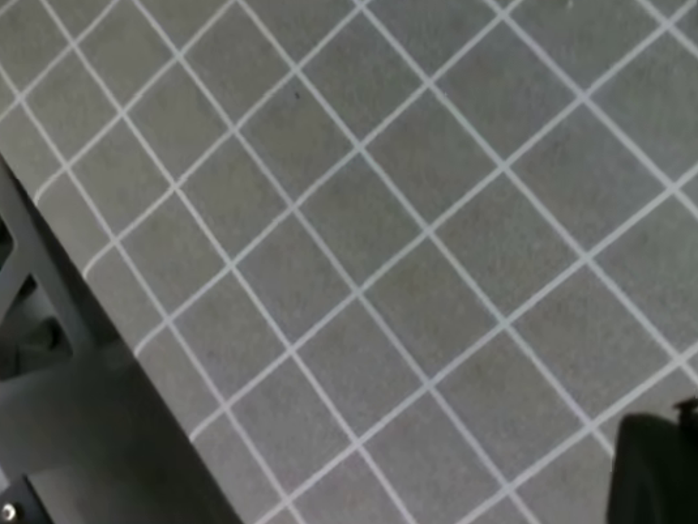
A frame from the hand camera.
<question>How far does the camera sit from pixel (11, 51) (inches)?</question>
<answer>16in.</answer>
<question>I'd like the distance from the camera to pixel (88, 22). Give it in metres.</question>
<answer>0.39m.</answer>
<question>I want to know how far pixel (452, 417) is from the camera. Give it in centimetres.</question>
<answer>31cm.</answer>
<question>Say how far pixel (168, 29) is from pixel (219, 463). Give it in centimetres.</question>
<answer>20cm.</answer>
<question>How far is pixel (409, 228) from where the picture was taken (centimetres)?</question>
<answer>33cm.</answer>
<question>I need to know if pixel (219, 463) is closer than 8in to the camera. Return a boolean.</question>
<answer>False</answer>
